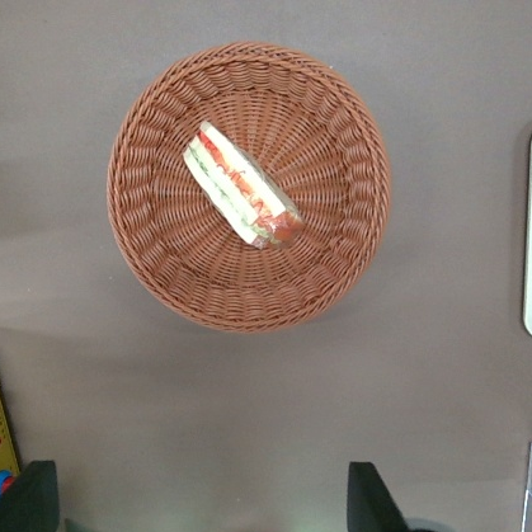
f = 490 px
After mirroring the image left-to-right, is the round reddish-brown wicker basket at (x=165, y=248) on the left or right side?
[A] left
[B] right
[B] right
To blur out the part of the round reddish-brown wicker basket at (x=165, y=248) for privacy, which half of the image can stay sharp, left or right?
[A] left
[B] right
[B] right
